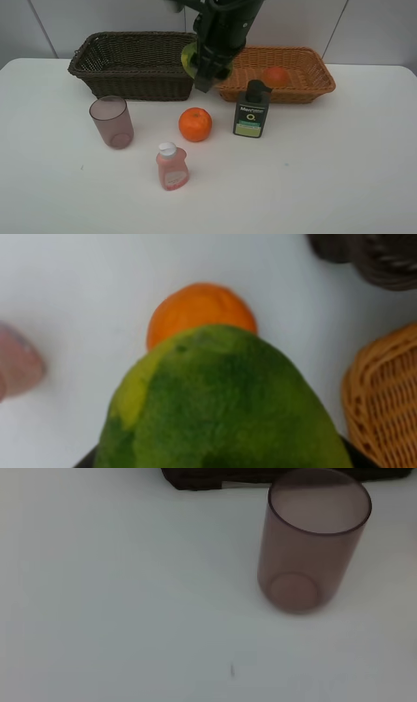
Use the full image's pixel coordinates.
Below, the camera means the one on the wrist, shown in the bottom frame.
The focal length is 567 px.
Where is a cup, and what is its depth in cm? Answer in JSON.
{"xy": [313, 540], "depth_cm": 37.5}
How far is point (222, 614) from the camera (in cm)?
45.2
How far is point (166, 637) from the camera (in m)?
0.439
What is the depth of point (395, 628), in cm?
44.1
